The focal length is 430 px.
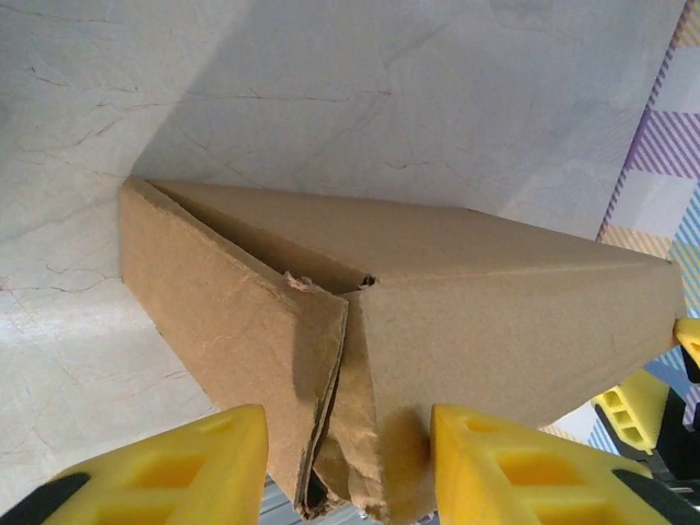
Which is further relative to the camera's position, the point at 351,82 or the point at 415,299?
the point at 351,82

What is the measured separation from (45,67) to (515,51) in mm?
334

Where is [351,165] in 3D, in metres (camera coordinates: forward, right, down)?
(0.282, 0.005, -0.064)

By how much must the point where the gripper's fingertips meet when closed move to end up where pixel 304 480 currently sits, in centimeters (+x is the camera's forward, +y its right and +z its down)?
(0.7, -1.0, 1.5)

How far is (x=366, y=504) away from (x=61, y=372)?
0.184 m

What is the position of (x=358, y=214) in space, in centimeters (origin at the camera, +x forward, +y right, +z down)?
(19.9, 0.7, -2.3)

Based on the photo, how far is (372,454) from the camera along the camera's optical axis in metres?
0.089

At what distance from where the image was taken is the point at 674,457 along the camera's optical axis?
0.267 m

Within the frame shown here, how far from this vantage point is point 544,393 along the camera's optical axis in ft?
0.460

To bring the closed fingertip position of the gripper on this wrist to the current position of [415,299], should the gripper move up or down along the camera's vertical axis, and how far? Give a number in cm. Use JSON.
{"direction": "up", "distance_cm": 2.7}

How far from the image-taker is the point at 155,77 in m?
0.192

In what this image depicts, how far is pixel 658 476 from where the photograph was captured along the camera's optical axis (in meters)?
0.263

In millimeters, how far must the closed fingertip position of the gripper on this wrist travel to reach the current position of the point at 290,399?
17

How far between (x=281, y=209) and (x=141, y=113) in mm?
83

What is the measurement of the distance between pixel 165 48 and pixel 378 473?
193 mm

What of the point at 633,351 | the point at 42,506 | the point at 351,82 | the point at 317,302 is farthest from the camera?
the point at 351,82

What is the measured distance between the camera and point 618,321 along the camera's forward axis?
0.620ft

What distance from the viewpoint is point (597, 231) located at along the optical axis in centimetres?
61.8

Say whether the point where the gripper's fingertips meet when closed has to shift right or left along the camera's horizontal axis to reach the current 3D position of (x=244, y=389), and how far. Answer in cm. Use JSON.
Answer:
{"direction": "left", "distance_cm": 2.9}

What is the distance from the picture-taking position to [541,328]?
0.458 ft

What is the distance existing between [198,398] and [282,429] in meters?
0.182

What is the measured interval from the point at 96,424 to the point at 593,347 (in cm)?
24.5

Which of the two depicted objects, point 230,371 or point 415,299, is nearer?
point 415,299

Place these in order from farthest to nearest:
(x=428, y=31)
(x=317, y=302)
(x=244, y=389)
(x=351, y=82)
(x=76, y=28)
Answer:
(x=428, y=31)
(x=351, y=82)
(x=76, y=28)
(x=244, y=389)
(x=317, y=302)

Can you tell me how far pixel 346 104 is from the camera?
26.2 centimetres

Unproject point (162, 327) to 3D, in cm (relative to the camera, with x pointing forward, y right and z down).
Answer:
(17.2, -7.3, 2.6)

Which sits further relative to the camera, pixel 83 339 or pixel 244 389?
pixel 83 339
